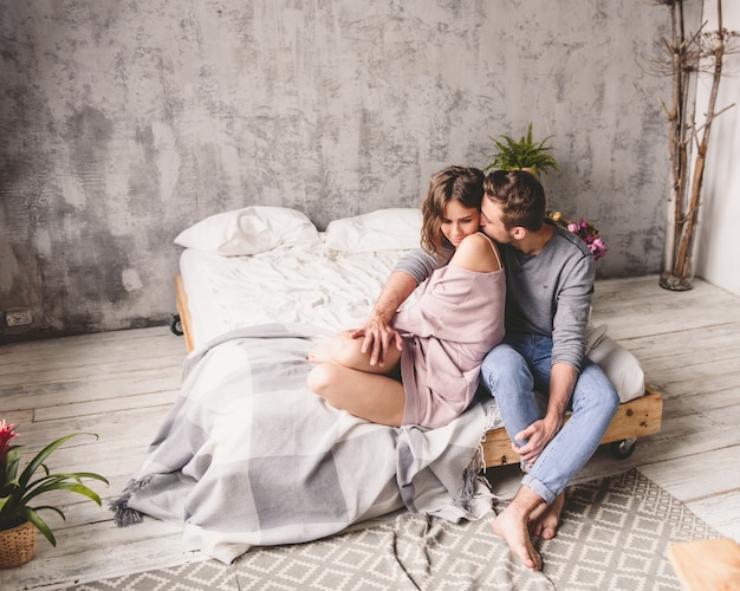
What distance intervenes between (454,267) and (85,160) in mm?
2113

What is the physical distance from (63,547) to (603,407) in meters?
1.53

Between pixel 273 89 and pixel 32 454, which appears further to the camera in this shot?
pixel 273 89

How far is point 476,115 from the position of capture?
381 cm

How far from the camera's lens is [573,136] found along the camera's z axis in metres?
4.00

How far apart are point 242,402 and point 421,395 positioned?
1.66 ft

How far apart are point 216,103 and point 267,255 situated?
0.79m

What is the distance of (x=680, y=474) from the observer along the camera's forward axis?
2.27 metres

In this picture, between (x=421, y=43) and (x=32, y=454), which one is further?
(x=421, y=43)

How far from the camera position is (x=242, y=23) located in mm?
3379

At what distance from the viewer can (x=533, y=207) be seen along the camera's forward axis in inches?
77.8

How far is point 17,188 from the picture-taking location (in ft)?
10.8

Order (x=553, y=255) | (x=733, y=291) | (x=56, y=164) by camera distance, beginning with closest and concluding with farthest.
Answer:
(x=553, y=255)
(x=56, y=164)
(x=733, y=291)

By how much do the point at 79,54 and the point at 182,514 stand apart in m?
2.19

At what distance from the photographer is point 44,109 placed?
3.23 metres

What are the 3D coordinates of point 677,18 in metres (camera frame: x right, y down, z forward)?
(1.69, -1.52, 3.97)

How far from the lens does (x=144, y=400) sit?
113 inches

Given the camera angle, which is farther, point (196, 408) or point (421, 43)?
point (421, 43)

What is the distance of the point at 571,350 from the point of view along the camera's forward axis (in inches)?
81.6

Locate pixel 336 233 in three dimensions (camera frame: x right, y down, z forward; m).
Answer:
(-0.16, -0.30, 3.48)

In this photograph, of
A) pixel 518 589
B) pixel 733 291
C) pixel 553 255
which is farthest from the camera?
pixel 733 291

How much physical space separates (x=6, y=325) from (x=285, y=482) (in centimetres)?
218

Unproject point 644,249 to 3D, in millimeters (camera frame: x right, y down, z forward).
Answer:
(1651, -273, 4340)
